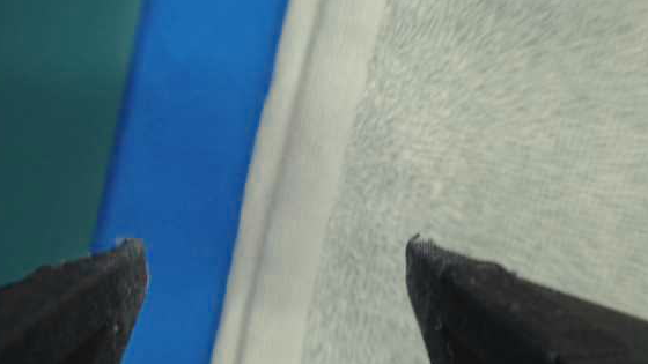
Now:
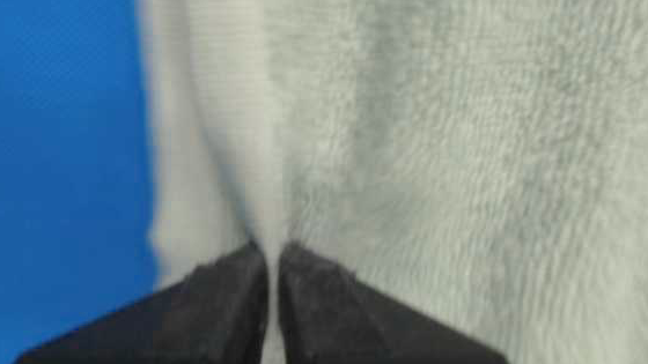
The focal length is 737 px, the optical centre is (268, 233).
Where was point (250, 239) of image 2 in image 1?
moved
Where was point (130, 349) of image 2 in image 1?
on the gripper
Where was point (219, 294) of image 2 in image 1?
on the gripper
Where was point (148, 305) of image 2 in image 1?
on the gripper
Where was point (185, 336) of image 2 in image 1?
on the gripper
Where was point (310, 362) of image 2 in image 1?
on the gripper
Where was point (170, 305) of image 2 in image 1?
on the gripper
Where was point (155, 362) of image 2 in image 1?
on the gripper
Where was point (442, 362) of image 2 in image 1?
on the gripper
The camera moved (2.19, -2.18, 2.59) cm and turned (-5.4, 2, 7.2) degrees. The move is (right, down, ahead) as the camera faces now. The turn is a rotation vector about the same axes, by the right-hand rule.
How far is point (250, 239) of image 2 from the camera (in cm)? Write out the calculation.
Match in image 1: it moved, so can't triangulate
Depth ≈ 16.3 cm
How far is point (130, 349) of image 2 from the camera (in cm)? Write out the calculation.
Match in image 1: it moves with the camera, so can't triangulate
Depth ≈ 9.6 cm
